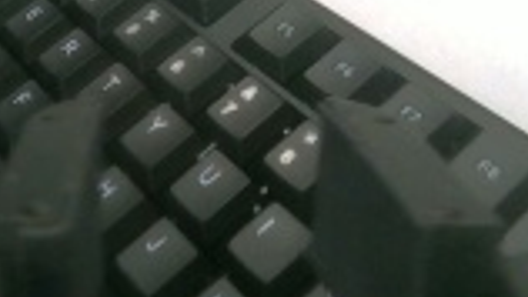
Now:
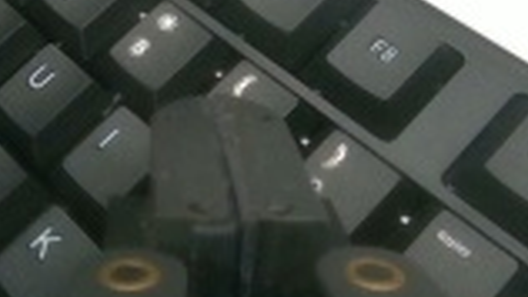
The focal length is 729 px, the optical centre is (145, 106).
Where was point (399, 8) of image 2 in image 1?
[502, 136]
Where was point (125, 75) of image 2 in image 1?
[277, 178]
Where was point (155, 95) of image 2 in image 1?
[303, 195]
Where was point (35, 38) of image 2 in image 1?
[201, 143]
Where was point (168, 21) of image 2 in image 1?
[311, 137]
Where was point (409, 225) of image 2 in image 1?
out of view
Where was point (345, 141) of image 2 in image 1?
hidden
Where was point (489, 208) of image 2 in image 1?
out of view
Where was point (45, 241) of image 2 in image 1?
out of view
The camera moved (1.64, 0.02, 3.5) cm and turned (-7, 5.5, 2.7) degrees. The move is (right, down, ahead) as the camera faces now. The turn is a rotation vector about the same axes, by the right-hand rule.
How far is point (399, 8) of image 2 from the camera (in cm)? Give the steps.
Match in image 1: (502, 136)
Lens distortion: small
Corrected for the turn = (502, 136) rotated by (7, -5.5, -2.7) degrees = (419, 33)
Disparity in y = 33 - 8 = 25 px
Pixels from centre = 33 - 106 = -73 px
Depth = (focal length * move down - pixels from centre * move ahead) / disparity = (729 * 0.02 - (-73) * 3.5) / 25 = (14.58 - (-255.5)) / 25 = 270.08 / 25 = 10.8 cm
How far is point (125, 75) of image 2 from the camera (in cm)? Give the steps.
Match in image 1: (277, 178)
Lens distortion: small
Corrected for the turn = (277, 178) rotated by (7, -5.5, -2.7) degrees = (206, 84)
Disparity in x = 206 - 125 = 81 px
Pixels from centre = 206 - 145 = 61 px
Depth = (focal length * move right - pixels from centre * move ahead) / disparity = (729 * 1.64 - 61 * 3.5) / 81 = (1195.56 - 213.5) / 81 = 982.06 / 81 = 12.1 cm
